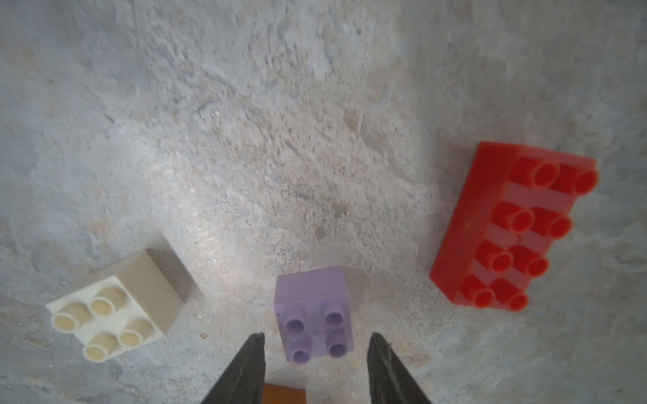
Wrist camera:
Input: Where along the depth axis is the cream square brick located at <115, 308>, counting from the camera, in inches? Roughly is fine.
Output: 3 in
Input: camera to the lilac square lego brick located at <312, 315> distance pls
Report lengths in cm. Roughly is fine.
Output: 9 cm
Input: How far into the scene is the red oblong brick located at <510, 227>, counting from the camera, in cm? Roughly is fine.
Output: 9 cm
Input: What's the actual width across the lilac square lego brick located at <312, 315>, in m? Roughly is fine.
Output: 0.03 m
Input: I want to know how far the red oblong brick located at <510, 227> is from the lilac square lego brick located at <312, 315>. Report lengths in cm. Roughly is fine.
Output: 8 cm
